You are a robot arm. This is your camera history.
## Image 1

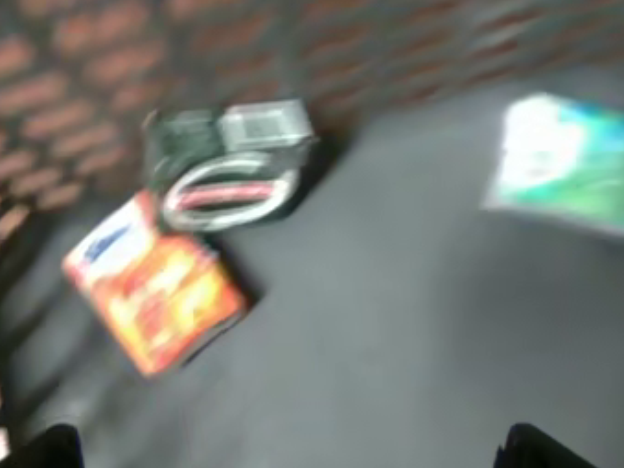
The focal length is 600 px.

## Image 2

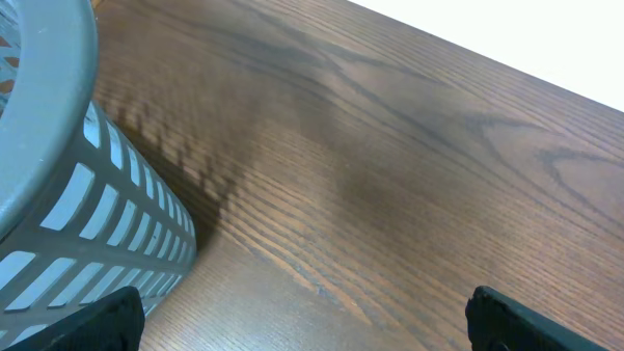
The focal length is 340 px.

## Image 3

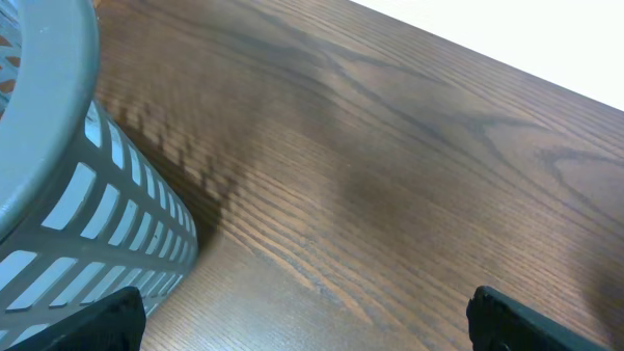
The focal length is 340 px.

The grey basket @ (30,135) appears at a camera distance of 10.2 cm.
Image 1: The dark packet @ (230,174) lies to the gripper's left.
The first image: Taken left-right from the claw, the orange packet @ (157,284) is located 5.9 cm to the left.
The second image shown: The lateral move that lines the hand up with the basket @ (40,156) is 7.8 cm to the left.
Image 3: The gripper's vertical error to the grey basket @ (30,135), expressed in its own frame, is 4.2 cm up.
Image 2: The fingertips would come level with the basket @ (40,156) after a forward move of 2.3 cm.
